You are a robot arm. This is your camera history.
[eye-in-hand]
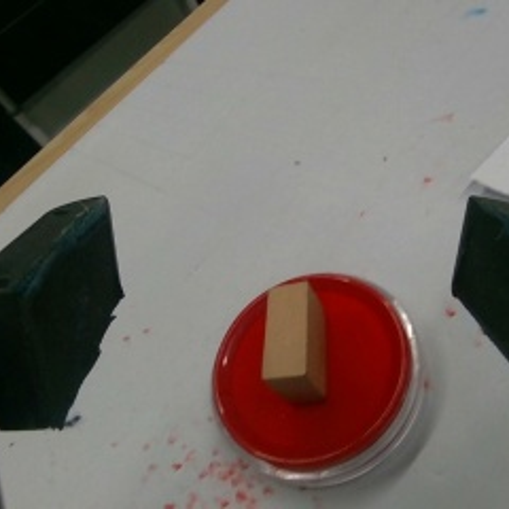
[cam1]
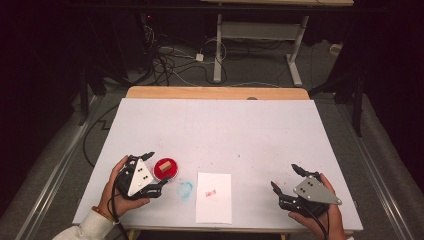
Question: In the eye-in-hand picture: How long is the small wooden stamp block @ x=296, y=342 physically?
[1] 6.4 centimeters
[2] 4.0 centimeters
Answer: [2]

